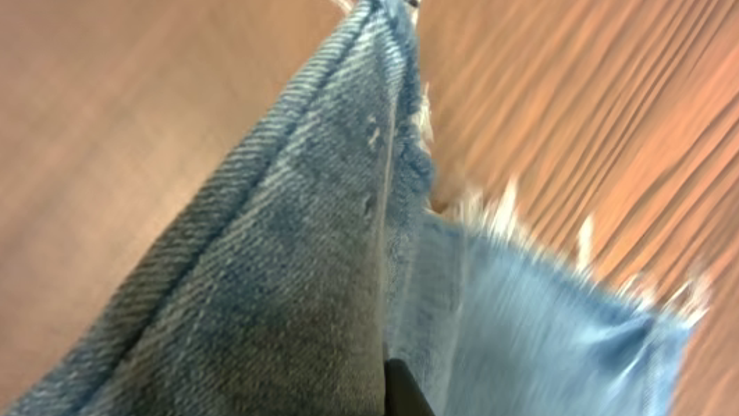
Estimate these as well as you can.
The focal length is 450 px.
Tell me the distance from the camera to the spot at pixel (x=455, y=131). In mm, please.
210
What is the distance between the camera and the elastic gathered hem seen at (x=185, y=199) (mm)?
not in frame
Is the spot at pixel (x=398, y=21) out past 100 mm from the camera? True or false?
true
